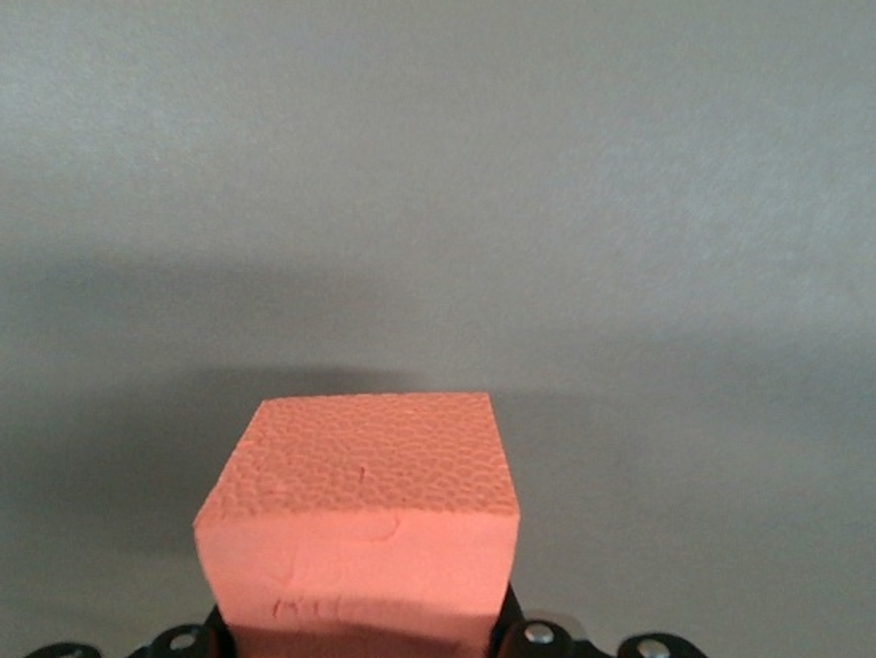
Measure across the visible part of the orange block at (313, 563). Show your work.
Actual span ≈ 5.7 cm
Endpoints: (201, 563), (511, 563)
Apparent span = 511 - 201 = 310 px
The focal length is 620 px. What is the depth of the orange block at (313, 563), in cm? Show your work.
Depth = focal length · actual span / apparent span = 620 · 5.7 / 310 = 11.4 cm
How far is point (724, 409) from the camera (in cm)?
23.0
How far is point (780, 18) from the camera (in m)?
0.21
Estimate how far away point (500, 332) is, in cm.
22.8
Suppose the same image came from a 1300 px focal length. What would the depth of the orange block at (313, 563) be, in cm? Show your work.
Depth = focal length · actual span / apparent span = 1300 · 5.7 / 310 = 23.9 cm
